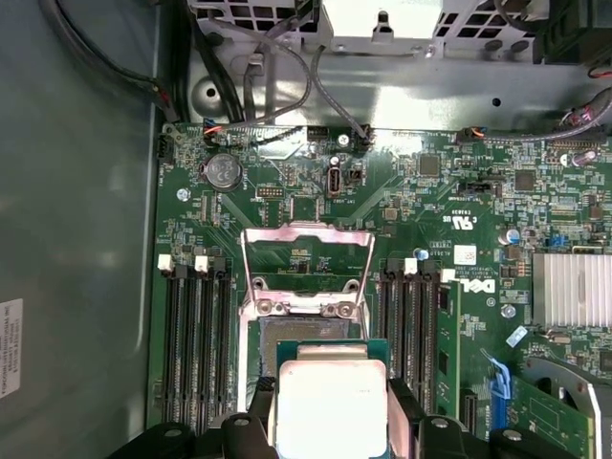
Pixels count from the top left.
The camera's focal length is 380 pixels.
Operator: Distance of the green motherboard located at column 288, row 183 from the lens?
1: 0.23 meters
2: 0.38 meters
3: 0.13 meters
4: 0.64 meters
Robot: 1
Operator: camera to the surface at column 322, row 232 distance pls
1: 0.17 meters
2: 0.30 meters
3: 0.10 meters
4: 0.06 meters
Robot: 1
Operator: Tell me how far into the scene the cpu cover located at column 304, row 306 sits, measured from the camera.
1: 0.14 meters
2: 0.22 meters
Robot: 2
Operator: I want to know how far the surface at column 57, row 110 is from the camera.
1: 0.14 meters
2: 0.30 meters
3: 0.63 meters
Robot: 1
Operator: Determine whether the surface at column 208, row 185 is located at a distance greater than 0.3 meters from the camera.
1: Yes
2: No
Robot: 2
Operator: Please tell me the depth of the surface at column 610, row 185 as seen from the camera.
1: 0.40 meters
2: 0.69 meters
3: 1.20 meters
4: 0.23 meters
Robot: 4
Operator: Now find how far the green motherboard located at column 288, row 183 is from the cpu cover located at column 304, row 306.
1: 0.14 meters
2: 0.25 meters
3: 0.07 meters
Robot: 3
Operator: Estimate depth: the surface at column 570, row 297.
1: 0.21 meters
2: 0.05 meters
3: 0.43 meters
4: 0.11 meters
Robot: 1
